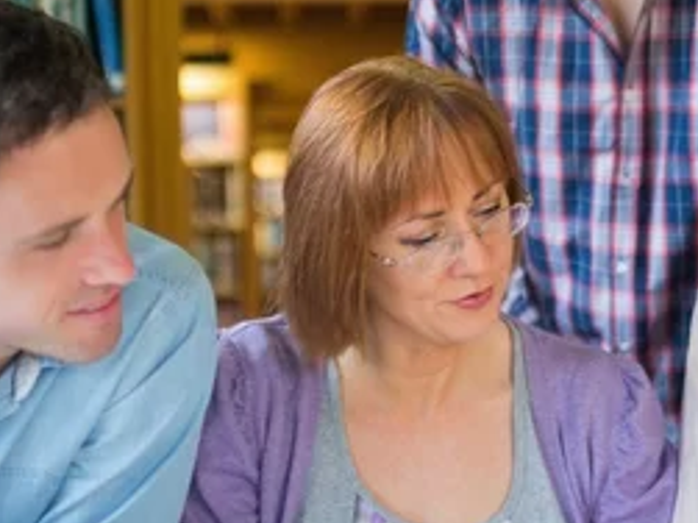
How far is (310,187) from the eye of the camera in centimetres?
172

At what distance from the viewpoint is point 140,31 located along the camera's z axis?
3.95m

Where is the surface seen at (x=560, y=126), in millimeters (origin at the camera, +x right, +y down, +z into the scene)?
(289, -185, 2320)

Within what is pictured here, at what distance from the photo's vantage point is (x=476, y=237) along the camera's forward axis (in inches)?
66.4

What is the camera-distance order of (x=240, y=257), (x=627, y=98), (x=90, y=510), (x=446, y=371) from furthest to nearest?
(x=240, y=257) > (x=627, y=98) > (x=446, y=371) > (x=90, y=510)

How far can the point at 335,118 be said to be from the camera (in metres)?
1.71

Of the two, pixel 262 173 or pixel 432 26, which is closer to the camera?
pixel 432 26

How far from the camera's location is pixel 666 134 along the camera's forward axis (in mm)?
2286

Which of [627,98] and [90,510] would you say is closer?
[90,510]

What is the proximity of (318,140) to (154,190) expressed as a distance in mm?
2339

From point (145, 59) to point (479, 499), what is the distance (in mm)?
2479

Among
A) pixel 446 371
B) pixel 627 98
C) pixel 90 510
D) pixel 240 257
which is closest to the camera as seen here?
pixel 90 510

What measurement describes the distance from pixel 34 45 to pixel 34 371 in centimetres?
29

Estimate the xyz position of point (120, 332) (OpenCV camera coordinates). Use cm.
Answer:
(-19, 6, 145)

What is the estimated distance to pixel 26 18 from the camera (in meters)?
1.39

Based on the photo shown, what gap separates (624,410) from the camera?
1.75 metres

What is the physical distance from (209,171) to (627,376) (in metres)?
7.18

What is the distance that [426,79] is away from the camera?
1732 mm

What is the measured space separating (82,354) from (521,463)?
1.66 ft

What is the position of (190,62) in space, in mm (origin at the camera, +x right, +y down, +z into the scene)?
(-815, -1029, 8939)

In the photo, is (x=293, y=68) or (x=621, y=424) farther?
(x=293, y=68)

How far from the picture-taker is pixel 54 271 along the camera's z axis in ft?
4.49

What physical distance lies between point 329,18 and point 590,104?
21.9 feet
